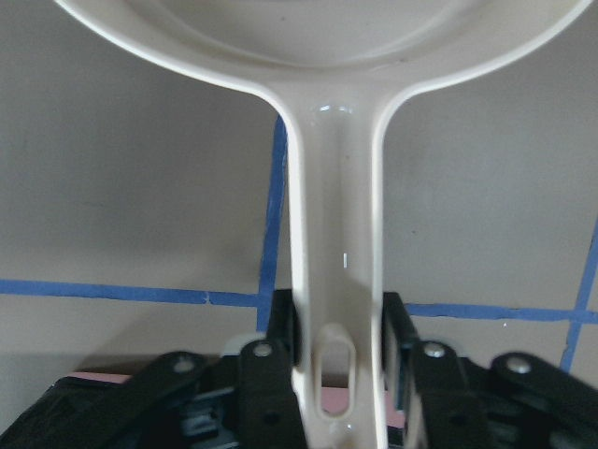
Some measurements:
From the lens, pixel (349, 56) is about 175 millimeters away.
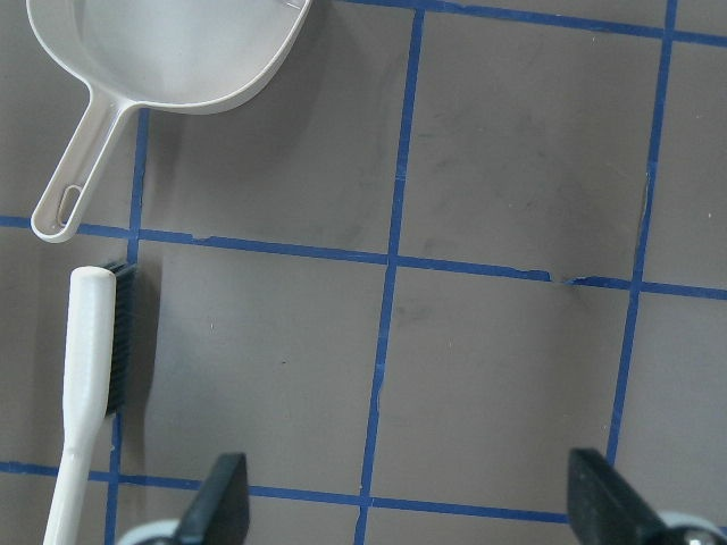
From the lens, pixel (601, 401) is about 515 millimeters away.
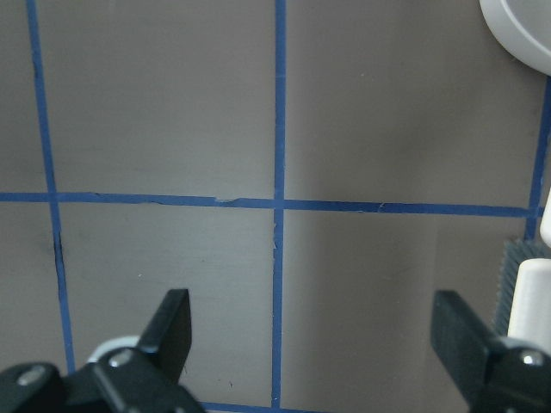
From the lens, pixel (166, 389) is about 84 millimeters away.
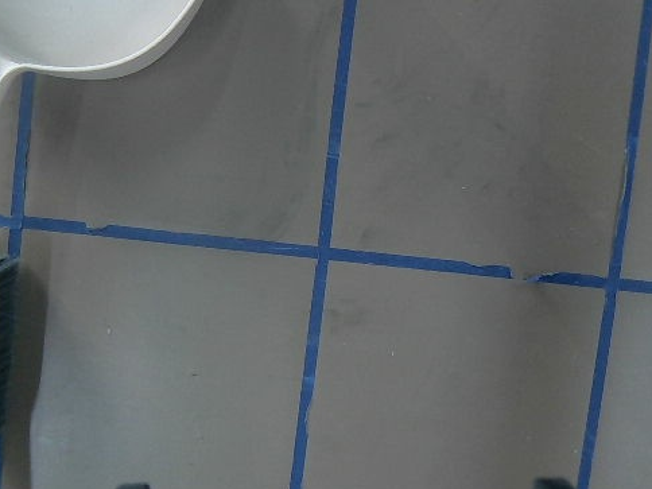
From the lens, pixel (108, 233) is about 488 millimeters away.
